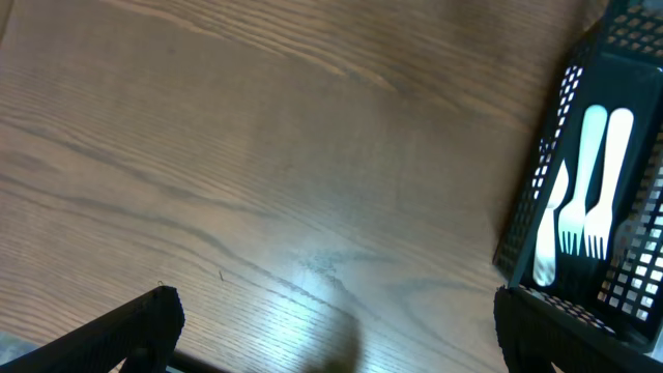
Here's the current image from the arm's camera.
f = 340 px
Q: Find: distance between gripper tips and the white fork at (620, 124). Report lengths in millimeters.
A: 410 mm
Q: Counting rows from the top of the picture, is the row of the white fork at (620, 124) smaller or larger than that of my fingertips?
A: smaller
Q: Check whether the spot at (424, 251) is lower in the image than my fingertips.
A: no
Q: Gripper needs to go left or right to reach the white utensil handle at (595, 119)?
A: right
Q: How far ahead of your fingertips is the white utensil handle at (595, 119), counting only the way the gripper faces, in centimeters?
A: 28.0 cm
